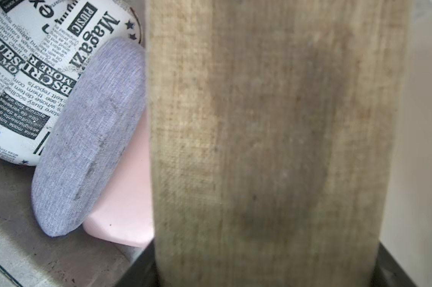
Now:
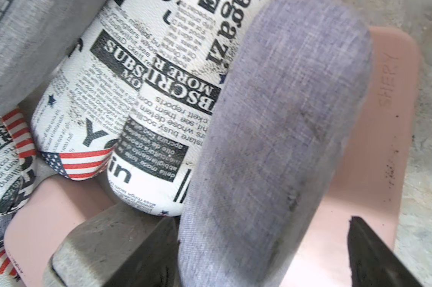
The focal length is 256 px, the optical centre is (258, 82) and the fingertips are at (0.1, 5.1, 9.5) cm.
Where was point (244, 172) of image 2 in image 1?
[79, 128]
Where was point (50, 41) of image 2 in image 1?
out of view
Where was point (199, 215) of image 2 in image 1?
[50, 156]
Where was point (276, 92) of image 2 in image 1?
[101, 88]
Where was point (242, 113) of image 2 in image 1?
[83, 97]
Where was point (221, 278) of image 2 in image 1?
[58, 187]
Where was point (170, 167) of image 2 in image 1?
[33, 129]
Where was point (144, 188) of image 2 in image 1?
[10, 142]
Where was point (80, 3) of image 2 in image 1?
out of view
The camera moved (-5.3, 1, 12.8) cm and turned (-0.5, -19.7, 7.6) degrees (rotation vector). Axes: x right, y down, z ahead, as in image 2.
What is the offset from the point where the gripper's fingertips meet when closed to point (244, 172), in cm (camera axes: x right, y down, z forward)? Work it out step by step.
Match in image 1: (79, 128)
Lens distortion: small
Without the rotation = (79, 128) rotated by (0.5, 19.7, -7.6) degrees = (194, 134)
Disparity in x = 194 - 244 = -50 px
Pixels from centre = 194 - 258 = -64 px
Depth = (focal length * move right - pixels from centre * move ahead) / disparity = (256 * (-5.3) - (-64) * 12.8) / (-50) = (-1356.8 - (-819.2)) / (-50) = -537.6 / (-50) = 10.8 cm
Right of the camera ≈ -0.6 cm
Down from the camera ≈ 3.5 cm
Offset = (right, down, depth) - fingertips = (-0.6, 3.5, 10.8) - (0.1, 5.1, 9.5) = (-0.7, -1.6, 1.3) cm
Would closing now pinch that exact spot? no
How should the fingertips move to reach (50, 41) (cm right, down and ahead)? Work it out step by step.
Match in image 1: out of view, so can't triangulate
Depth by eye ≈ 14.3 cm
Right of the camera = (x - centre x) * depth / focal length = (50 - 258) * 14.3 / 256 = -11.6 cm
Down from the camera = (y - centre y) * depth / focal length = (41 - 82) * 14.3 / 256 = -2.3 cm
Offset = (right, down, depth) - fingertips = (-11.6, -2.3, 14.3) - (0.1, 5.1, 9.5) = (-11.7, -7.4, 4.8) cm
Would closing now pinch that exact spot? no
